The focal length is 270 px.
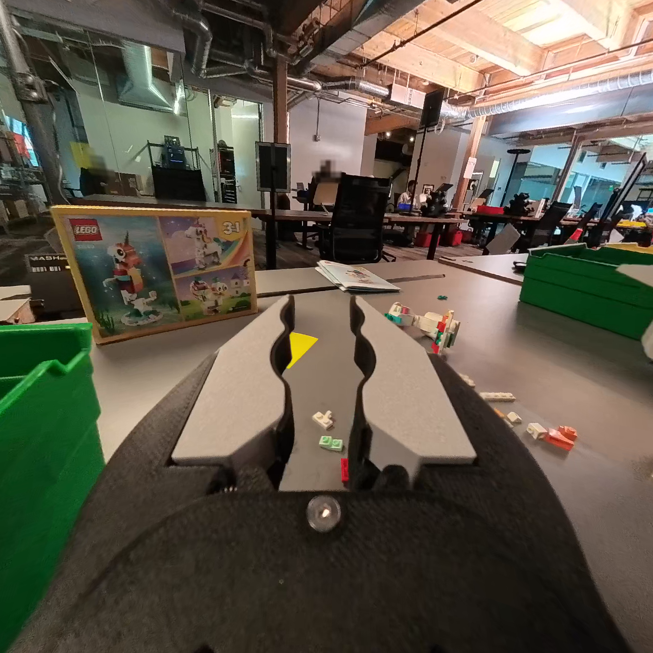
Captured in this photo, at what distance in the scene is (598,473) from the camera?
0.655 ft

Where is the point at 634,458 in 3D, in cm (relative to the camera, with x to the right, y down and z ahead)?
(24.1, 10.4, 21.4)

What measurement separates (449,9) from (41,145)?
5580mm

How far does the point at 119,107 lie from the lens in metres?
4.852

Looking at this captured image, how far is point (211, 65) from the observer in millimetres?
4444

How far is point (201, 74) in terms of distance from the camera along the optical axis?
429.4 centimetres

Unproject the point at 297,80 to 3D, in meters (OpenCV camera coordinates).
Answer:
(-0.480, -4.065, 4.519)

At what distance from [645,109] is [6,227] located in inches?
380.66

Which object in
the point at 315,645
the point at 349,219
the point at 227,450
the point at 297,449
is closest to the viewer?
the point at 315,645

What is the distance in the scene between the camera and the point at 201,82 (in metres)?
4.556

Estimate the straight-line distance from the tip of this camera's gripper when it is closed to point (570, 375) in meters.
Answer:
0.336

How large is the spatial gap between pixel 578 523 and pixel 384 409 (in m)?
0.191

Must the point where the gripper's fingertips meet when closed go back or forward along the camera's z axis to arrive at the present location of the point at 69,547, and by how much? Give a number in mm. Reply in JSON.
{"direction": "back", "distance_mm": 103}

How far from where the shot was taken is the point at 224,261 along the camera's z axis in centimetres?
35.6

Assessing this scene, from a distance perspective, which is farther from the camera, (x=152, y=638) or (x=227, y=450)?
(x=227, y=450)

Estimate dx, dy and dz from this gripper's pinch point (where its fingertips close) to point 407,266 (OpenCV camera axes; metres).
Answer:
(0.235, -0.158, 0.638)

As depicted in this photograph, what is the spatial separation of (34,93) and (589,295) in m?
0.970

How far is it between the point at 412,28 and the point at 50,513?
6042mm

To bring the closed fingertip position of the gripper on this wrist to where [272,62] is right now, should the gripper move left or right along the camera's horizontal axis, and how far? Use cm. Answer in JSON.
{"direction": "left", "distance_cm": 83.5}

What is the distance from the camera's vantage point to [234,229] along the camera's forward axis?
349mm

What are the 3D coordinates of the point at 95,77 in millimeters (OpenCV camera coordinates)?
(-3883, -4192, 4610)

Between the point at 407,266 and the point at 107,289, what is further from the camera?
the point at 407,266

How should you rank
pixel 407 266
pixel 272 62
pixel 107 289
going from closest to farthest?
pixel 107 289 → pixel 407 266 → pixel 272 62

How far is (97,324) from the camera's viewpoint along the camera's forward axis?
29.7cm

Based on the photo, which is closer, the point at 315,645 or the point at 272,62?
the point at 315,645

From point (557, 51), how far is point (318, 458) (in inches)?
312.25

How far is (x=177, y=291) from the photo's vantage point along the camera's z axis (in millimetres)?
333
